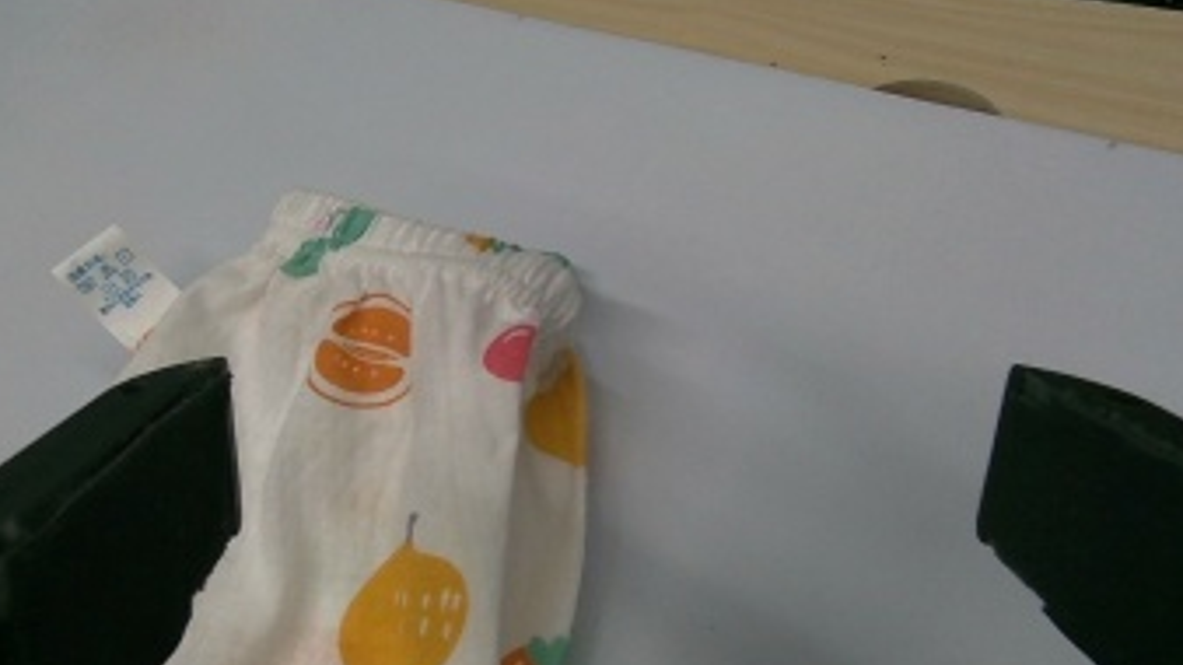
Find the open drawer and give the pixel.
no open drawer in view
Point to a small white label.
x=117, y=281
